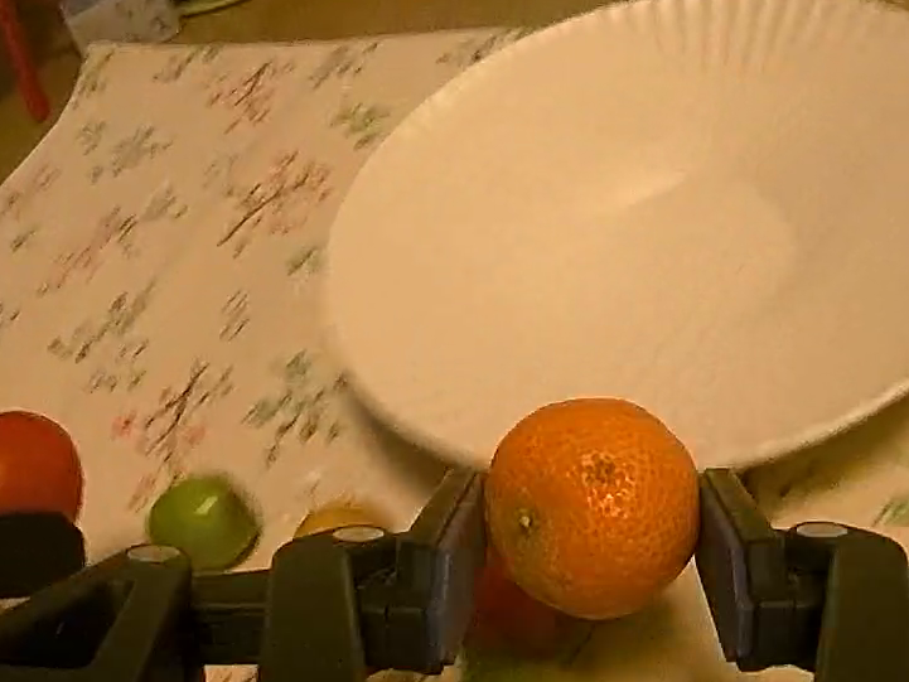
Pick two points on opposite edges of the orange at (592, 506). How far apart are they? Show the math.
True size ≈ 3.4 cm
Endpoints: (590, 399), (595, 622)
Size in the image = √((595 - 590)² + (622 - 399)²) = 223 px
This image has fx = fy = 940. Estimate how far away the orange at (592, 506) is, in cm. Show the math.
Distance from the camera = focal length × true size / size in the image = 940 × 3.4 / 223 = 14.3 cm
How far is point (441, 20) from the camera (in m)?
1.237
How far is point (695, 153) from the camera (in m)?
0.324
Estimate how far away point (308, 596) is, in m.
0.081
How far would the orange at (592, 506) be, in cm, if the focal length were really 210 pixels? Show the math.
Distance from the camera = focal length × true size / size in the image = 210 × 3.4 / 223 = 3.2 cm
